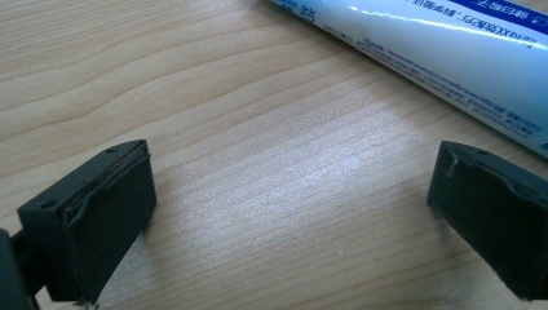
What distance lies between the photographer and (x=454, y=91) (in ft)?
0.34

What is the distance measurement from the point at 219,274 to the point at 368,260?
0.05 meters

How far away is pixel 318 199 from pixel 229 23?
9.0cm

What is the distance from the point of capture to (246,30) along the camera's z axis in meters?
0.13

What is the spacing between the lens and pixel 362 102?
0.11 m

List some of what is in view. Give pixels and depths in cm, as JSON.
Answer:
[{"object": "white-blue toothpaste tube", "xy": [453, 58], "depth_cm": 9.7}]

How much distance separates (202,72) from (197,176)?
4.6 cm

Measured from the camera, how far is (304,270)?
90mm

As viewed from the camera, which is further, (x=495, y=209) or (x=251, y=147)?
(x=251, y=147)

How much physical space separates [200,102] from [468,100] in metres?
0.10

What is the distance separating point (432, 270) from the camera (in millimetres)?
91

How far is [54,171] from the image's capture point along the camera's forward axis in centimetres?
10.1

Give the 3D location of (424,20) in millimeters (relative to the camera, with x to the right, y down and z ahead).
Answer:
(53, -48, 98)

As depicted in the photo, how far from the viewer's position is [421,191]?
0.10 metres

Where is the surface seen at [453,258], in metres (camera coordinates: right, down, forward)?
(0.060, 0.035, 0.093)

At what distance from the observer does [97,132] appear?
4.21 inches

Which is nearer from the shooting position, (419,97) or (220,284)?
(220,284)

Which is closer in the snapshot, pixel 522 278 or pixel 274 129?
pixel 522 278
